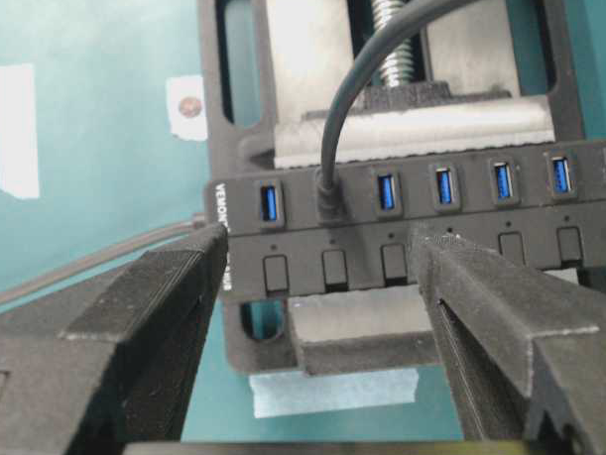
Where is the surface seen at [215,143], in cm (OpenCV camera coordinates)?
(-3.8, -3.6, 27.9)

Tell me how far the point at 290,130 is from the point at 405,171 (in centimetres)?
4.4

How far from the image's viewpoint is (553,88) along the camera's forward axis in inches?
11.02

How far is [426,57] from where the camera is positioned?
264 millimetres

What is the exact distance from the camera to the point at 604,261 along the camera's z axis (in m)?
0.223

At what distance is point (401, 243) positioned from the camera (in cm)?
22.5

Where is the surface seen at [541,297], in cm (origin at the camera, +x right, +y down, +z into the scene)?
(3.4, 1.0, 9.2)

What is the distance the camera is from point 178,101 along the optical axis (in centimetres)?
29.3

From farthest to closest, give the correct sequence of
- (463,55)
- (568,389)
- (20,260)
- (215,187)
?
(20,260) → (463,55) → (215,187) → (568,389)

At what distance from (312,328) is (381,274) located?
30mm

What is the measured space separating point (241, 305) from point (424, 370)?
0.270ft

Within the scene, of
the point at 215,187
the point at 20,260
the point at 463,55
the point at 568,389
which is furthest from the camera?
the point at 20,260

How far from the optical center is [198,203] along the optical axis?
0.286 meters

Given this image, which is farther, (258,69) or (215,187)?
(258,69)

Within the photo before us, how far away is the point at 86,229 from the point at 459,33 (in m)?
0.180

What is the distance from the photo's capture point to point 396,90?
241 millimetres

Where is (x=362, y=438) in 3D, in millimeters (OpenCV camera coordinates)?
(25, 89, 271)

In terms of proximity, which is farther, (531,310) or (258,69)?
(258,69)

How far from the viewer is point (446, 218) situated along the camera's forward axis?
226 mm

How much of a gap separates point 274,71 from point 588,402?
214mm

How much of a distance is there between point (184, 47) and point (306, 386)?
0.162 metres

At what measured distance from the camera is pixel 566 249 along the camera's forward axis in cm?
22.5
